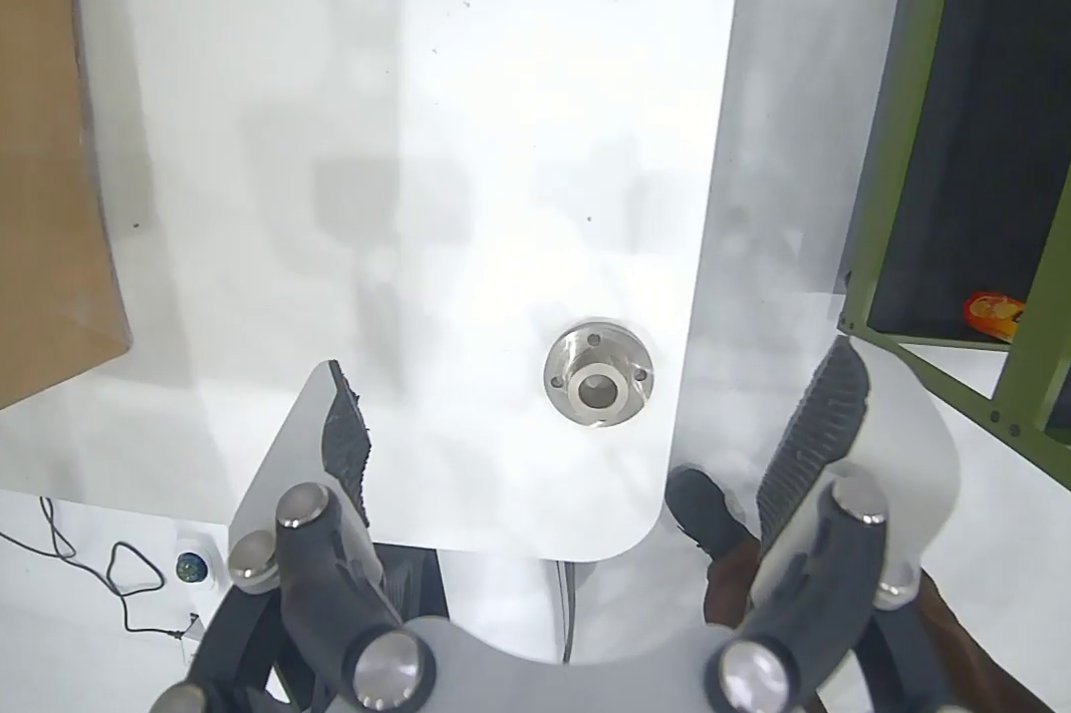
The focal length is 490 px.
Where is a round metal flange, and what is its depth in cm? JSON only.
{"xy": [597, 376], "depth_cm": 23.7}
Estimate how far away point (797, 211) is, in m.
0.787
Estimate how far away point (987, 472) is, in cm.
93.8
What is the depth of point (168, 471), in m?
0.293
